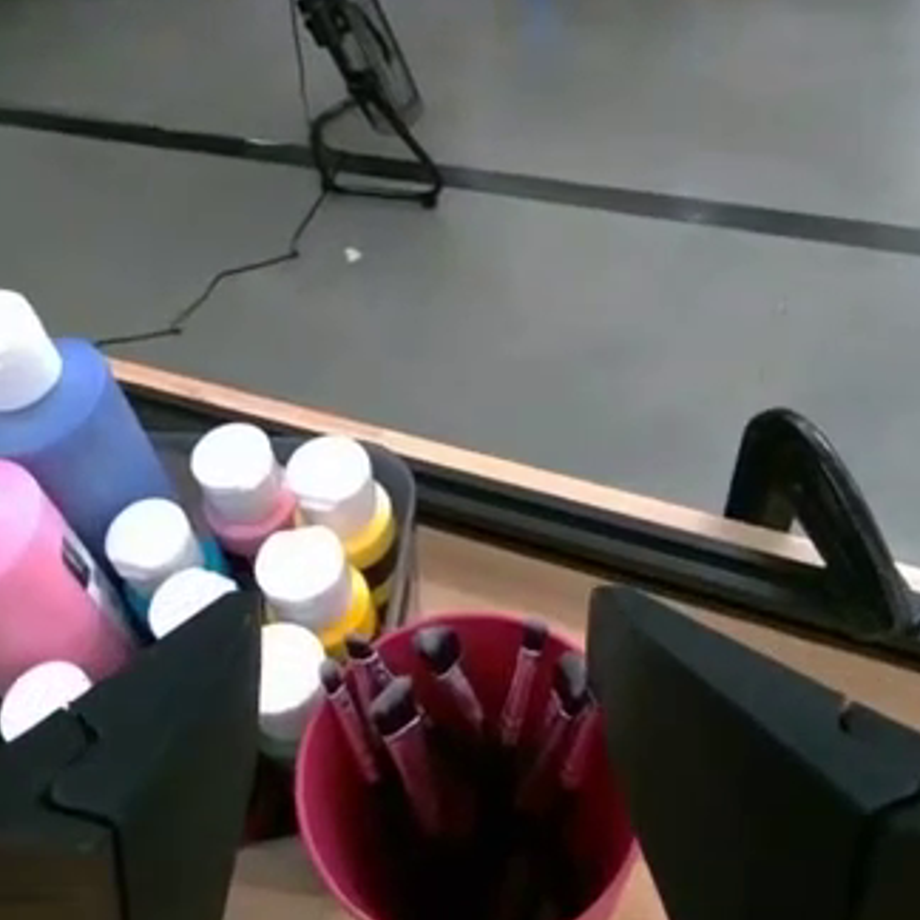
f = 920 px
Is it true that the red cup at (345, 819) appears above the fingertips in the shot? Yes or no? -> no
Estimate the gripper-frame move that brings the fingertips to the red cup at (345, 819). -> 13 millimetres to the left / 104 millimetres down / 83 millimetres forward
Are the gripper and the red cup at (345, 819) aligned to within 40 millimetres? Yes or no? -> no
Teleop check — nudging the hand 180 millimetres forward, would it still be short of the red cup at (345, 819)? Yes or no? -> no
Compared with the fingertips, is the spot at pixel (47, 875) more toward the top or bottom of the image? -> bottom
